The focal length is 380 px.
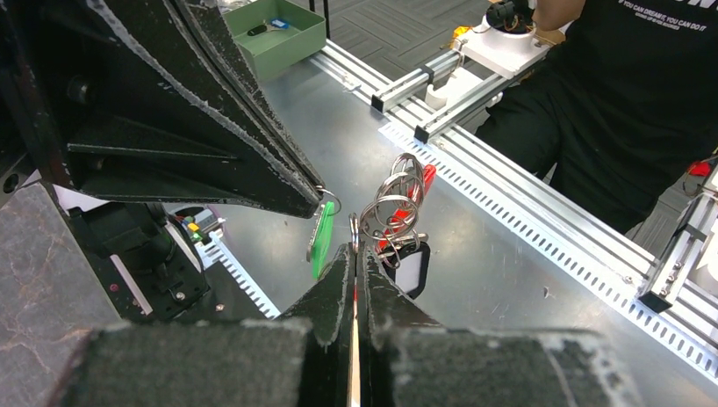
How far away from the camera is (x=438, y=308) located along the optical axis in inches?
19.73

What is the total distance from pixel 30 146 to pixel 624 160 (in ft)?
3.047

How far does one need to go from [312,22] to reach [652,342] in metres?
0.820

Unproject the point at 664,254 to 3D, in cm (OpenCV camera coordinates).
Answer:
(46.0, 7.7, 56.3)

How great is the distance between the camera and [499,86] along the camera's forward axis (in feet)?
2.504

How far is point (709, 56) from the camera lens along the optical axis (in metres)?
0.618

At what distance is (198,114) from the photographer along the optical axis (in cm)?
10.2

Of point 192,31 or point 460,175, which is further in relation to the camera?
point 460,175

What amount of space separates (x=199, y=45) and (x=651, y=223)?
1929 millimetres

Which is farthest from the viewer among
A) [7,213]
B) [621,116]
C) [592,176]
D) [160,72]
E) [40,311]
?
[592,176]

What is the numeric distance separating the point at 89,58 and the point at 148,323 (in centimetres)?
46.8

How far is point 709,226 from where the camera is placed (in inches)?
22.40

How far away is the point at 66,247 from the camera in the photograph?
53.4cm

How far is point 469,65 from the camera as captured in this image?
0.830 meters

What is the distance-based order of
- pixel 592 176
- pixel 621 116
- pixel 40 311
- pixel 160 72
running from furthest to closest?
pixel 592 176
pixel 621 116
pixel 40 311
pixel 160 72

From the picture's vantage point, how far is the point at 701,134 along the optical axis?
0.733 m

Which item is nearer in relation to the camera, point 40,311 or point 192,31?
point 192,31

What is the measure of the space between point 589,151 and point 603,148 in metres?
0.026

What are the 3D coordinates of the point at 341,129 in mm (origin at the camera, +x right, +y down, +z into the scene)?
(-33, -135, 697)

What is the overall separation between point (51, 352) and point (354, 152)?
49.6 centimetres

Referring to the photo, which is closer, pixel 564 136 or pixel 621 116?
pixel 621 116

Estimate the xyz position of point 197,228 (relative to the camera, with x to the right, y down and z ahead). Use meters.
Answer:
(-0.238, 0.036, 0.558)

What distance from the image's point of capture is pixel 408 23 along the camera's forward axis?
8.061ft
